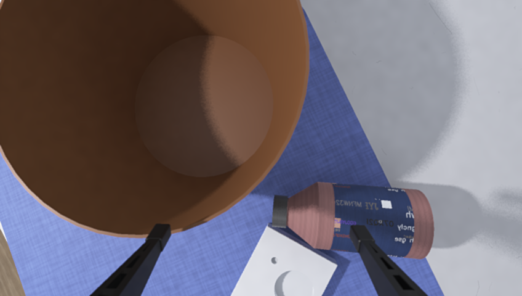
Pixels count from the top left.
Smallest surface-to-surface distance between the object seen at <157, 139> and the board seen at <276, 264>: 5.9 centimeters
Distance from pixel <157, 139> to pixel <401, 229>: 25.8 centimeters
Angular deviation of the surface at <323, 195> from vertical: 46 degrees
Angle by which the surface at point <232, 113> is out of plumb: 90 degrees
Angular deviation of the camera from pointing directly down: 7 degrees
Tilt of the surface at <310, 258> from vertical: 90 degrees
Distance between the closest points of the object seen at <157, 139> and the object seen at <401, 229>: 3.2 centimeters
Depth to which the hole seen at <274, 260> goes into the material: 0.4 centimeters
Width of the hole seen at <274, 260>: 0.7 centimeters
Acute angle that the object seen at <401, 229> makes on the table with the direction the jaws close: 4 degrees
